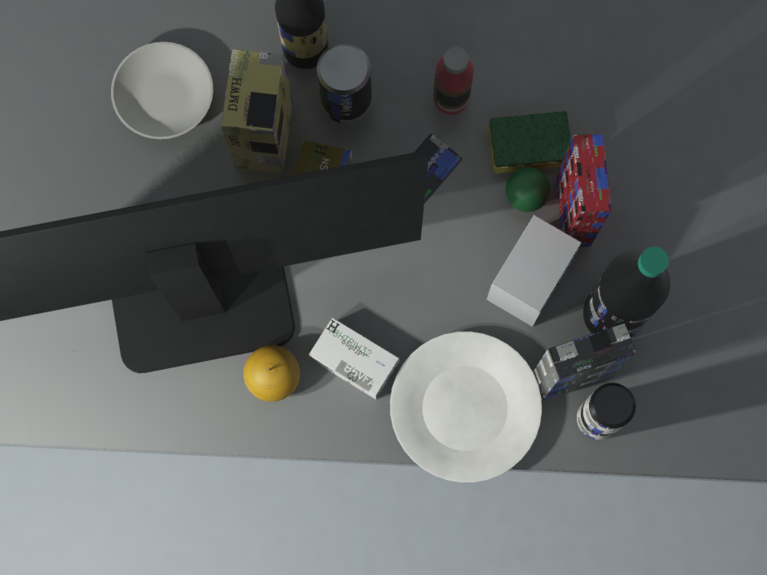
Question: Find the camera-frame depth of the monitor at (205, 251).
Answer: 1.68 m

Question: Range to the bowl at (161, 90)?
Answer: 1.96 m

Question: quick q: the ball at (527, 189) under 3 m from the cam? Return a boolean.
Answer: true

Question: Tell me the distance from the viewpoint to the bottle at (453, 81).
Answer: 1.84 m

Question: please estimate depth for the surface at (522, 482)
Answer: 2.72 m

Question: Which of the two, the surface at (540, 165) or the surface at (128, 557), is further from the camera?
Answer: the surface at (128, 557)

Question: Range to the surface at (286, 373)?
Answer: 1.83 m

